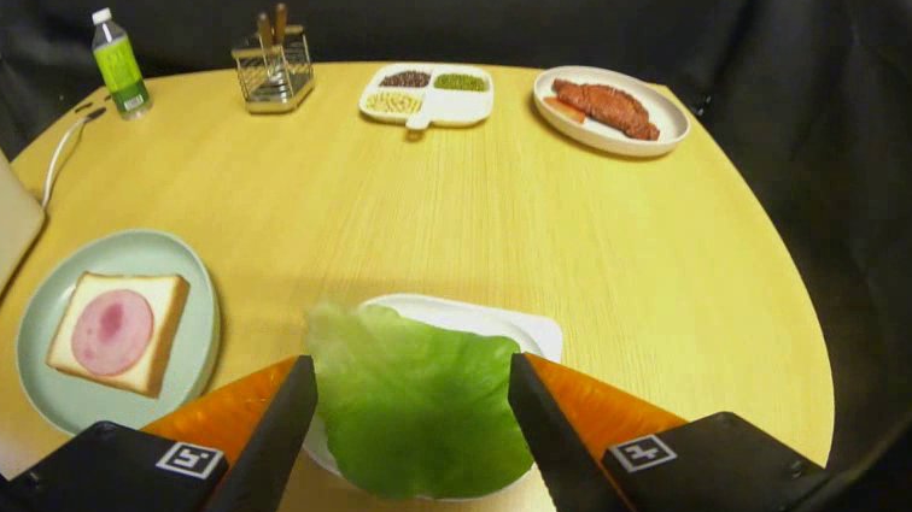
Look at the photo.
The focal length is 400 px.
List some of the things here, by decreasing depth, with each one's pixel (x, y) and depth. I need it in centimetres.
1. metal wire basket: [274, 78], 46.2 cm
2. white plate: [440, 107], 44.6 cm
3. green plastic bottle: [112, 49], 42.5 cm
4. cooked meat: [609, 105], 42.1 cm
5. white plate: [673, 123], 40.4 cm
6. bread slice: [165, 295], 23.7 cm
7. white plate: [537, 335], 22.8 cm
8. pink ham slice: [115, 329], 20.5 cm

